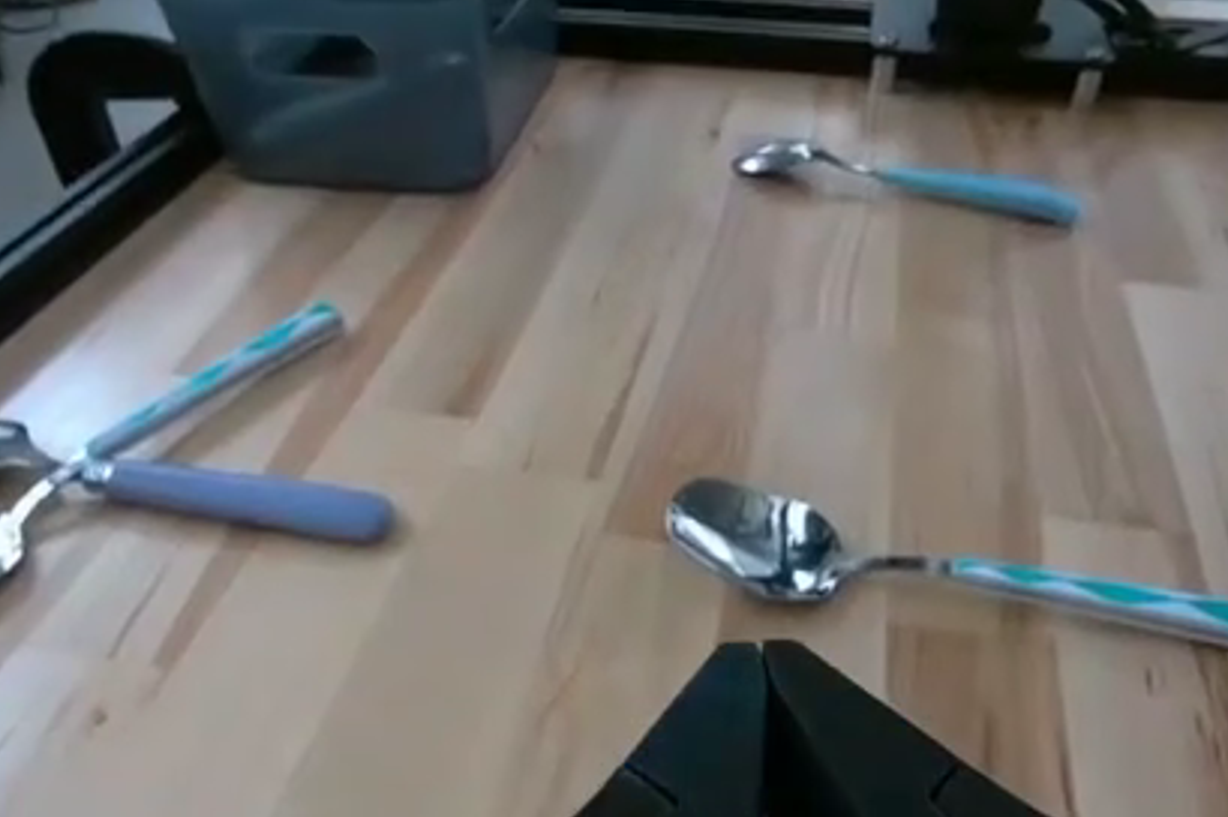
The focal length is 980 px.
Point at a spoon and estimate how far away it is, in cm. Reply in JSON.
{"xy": [755, 536], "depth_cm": 26.2}
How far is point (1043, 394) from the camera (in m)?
0.331
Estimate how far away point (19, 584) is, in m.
0.268
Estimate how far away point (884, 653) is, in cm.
25.1
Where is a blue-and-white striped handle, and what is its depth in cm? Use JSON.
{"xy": [316, 325], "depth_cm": 34.6}
